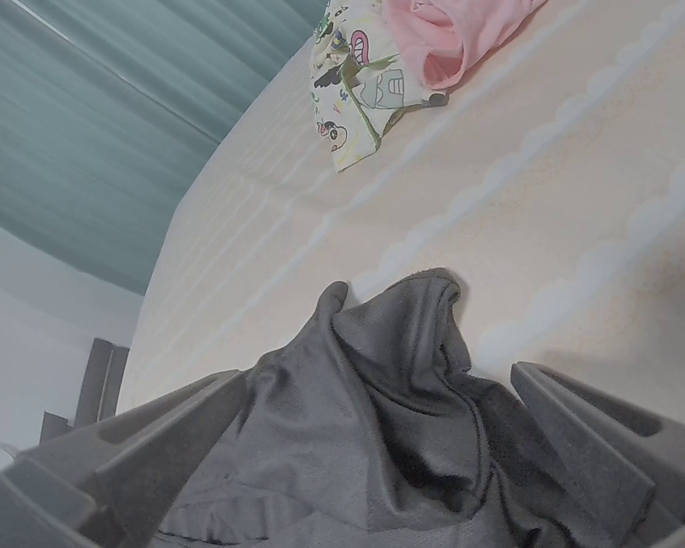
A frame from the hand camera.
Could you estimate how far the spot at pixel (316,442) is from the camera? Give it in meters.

0.168 m from the camera.

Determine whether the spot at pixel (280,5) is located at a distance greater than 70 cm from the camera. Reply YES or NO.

YES

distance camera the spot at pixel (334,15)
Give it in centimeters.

Roughly 28.0 cm from the viewpoint.

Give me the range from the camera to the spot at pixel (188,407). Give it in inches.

Approximately 2.8 in.

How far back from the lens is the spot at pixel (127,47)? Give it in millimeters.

994 mm from the camera.

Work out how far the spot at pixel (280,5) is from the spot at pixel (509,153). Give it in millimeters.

Roughly 1536 mm.

